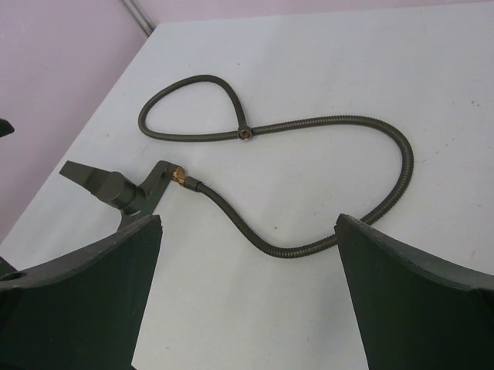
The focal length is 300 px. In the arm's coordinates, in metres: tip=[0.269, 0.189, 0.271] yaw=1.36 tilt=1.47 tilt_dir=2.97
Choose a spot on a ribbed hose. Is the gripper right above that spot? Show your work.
Ribbed hose: pixel (316, 247)
Going straight down, the gripper lands at: (334, 311)
Offset right in the picture ≈ -0.008 m
Offset up in the picture ≈ 0.075 m
Picture right, in the arm's axes = (cos(yaw), sin(yaw)) = (cos(1.36), sin(1.36)) = (0.209, 0.978)
Picture up, in the arm's axes = (-sin(yaw), cos(yaw)) = (-0.978, 0.209)
Move = offset right × picture right + offset up × picture up = -0.008 × (0.209, 0.978) + 0.075 × (-0.978, 0.209) = (-0.075, 0.008) m
New position = tip + move = (0.269, 0.189) + (-0.075, 0.008) = (0.194, 0.197) m
Length of the move = √((-0.075)² + 0.008²) = 0.075 m
Lined up (within 0.02 m)? 0.075 ≥ 0.02, so no
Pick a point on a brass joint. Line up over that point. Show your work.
Brass joint: pixel (179, 173)
Going straight down, the gripper lands at: (334, 311)
Offset right in the picture ≈ -0.218 m
Offset up in the picture ≈ 0.230 m
Picture right, in the arm's axes = (cos(yaw), sin(yaw)) = (cos(1.36), sin(1.36)) = (0.209, 0.978)
Picture up, in the arm's axes = (-sin(yaw), cos(yaw)) = (-0.978, 0.209)
Move = offset right × picture right + offset up × picture up = -0.218 × (0.209, 0.978) + 0.230 × (-0.978, 0.209) = (-0.271, -0.165) m
New position = tip + move = (0.269, 0.189) + (-0.271, -0.165) = (-0.002, 0.024) m
Length of the move = √((-0.271)² + (-0.165)²) = 0.317 m
Lined up to begin with (within 0.02 m)? 0.317 ≥ 0.02, so no
